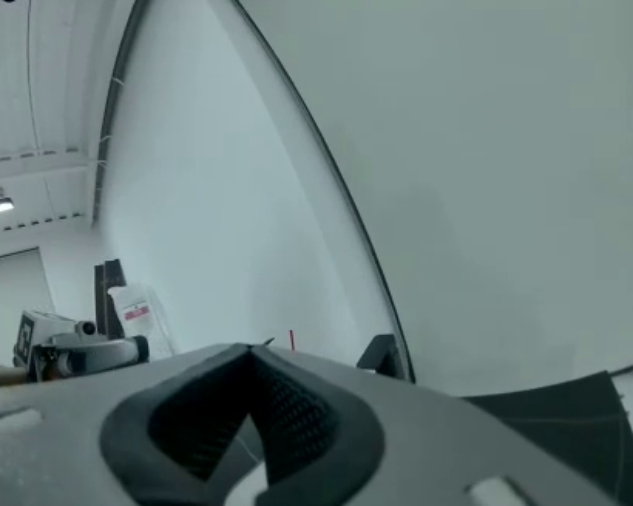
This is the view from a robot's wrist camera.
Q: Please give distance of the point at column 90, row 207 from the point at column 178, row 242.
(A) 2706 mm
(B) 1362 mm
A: (A) 2706 mm
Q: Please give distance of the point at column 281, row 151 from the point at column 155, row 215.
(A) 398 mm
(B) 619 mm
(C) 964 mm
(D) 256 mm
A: (C) 964 mm
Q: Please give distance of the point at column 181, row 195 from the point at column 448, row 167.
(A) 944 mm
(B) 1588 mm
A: (A) 944 mm
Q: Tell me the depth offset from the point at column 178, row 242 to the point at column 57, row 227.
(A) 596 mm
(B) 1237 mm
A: (B) 1237 mm
